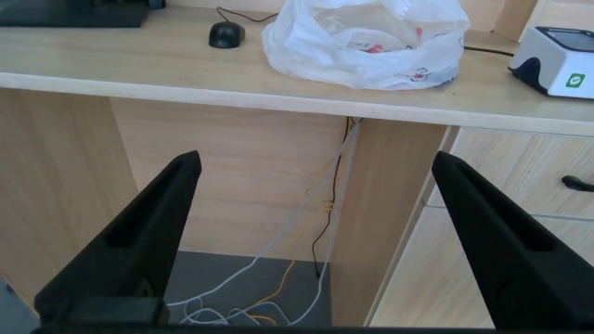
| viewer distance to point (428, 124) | 467 mm |
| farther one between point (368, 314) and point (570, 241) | point (368, 314) |
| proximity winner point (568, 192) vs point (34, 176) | point (568, 192) |
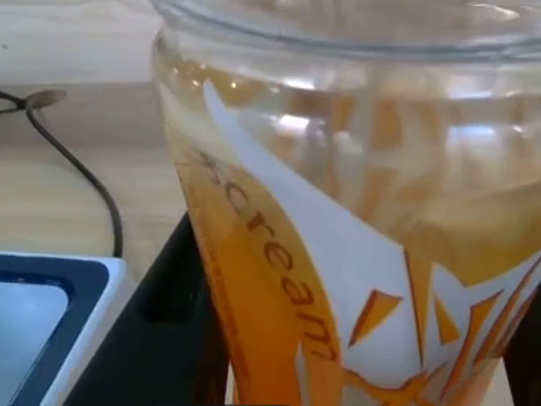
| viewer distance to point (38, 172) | 420 mm |
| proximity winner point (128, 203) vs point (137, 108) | point (128, 203) |
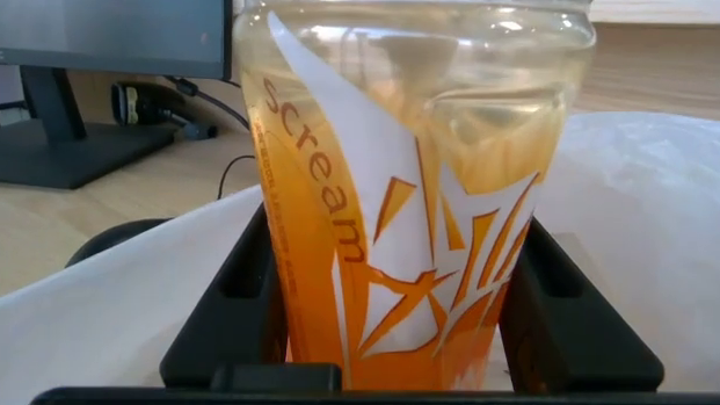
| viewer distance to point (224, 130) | 534 mm |
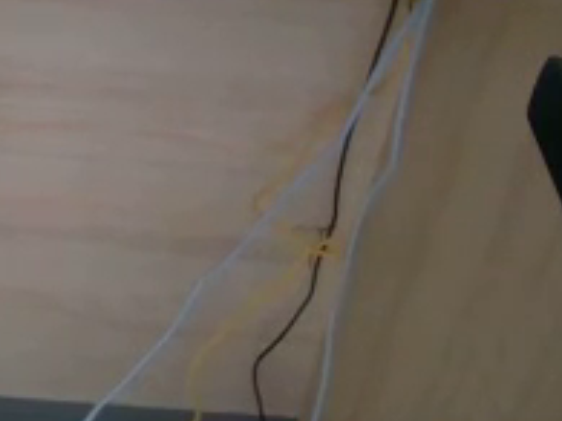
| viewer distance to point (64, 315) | 1253 mm |
